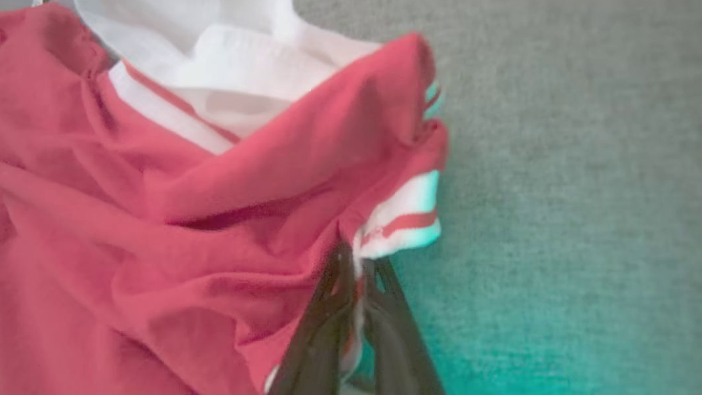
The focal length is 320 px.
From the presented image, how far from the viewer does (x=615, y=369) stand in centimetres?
7.6

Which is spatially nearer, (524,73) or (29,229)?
(524,73)

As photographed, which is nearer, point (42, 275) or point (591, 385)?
point (591, 385)

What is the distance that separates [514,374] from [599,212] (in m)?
0.050

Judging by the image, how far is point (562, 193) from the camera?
89mm

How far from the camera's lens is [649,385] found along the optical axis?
7.3cm

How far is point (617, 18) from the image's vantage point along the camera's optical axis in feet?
0.313

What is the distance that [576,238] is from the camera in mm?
85

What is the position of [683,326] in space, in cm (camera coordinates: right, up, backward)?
(8.3, -3.2, -7.4)

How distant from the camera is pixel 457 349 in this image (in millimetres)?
88

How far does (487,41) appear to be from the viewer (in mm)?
106

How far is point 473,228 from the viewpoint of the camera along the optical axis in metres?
0.094

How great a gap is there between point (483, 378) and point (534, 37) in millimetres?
103

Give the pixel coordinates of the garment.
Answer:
(130, 260)

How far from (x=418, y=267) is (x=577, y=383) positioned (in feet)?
0.167

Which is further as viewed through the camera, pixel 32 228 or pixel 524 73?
pixel 32 228

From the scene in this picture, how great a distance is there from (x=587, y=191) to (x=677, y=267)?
2.8cm

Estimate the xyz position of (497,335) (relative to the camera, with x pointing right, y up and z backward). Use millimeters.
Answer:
(41, -38, -86)
